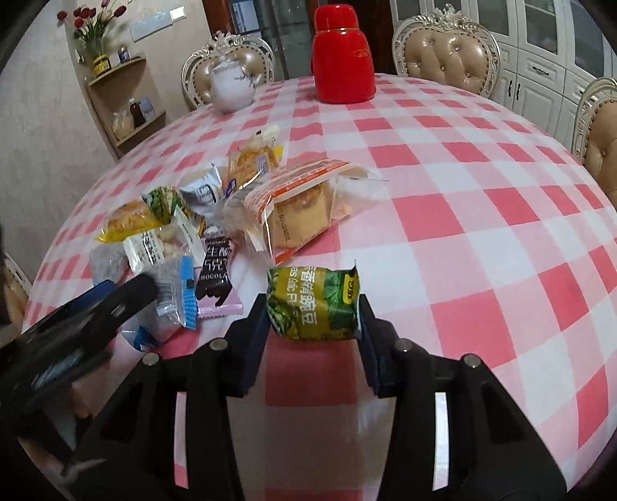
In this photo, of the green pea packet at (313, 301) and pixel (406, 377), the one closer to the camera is pixel (406, 377).
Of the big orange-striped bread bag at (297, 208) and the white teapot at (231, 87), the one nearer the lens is the big orange-striped bread bag.
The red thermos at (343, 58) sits 0.356 metres from the camera.
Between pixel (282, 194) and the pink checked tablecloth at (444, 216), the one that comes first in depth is pixel (282, 194).
